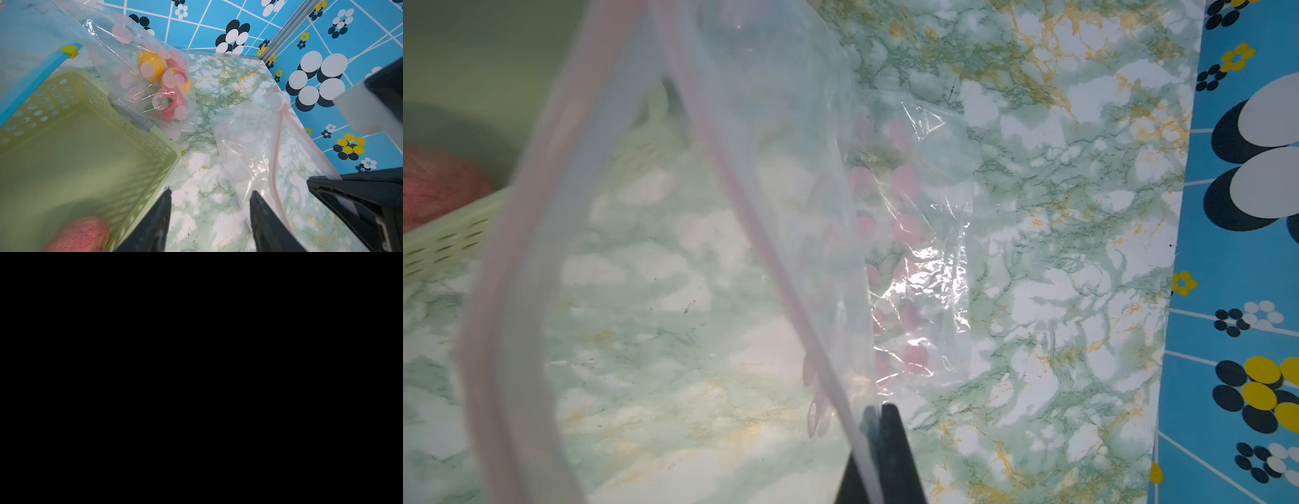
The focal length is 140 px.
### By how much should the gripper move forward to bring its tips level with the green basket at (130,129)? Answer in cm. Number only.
15.8

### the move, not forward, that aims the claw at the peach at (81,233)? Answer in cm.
left by 14.7, down by 9.6

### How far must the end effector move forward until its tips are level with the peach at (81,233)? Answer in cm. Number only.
2.8

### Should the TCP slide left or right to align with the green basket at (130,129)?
left

